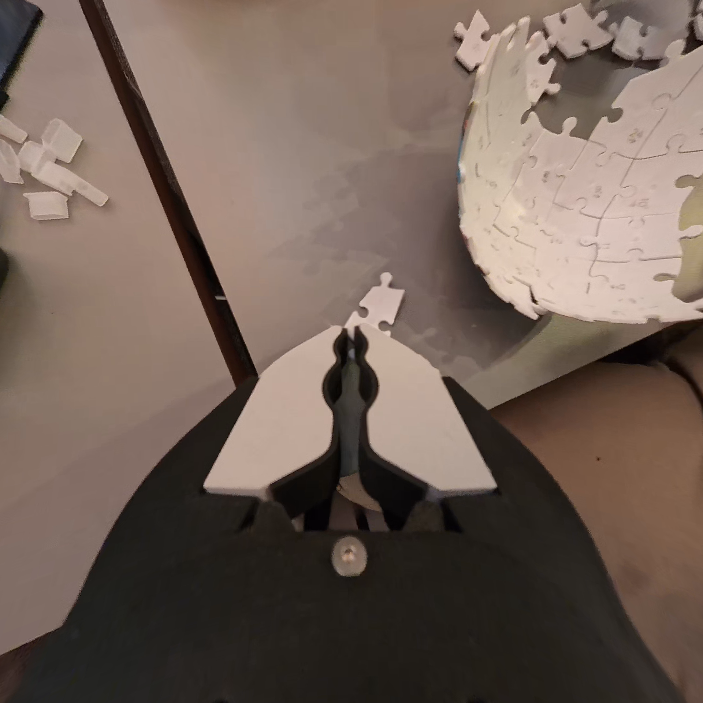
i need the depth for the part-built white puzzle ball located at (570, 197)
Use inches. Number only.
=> 6.2
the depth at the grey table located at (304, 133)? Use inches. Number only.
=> 6.1
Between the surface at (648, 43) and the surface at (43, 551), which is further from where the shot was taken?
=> surface at (648, 43)
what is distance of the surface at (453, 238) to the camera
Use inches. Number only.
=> 6.2
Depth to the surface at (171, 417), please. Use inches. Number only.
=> 6.0
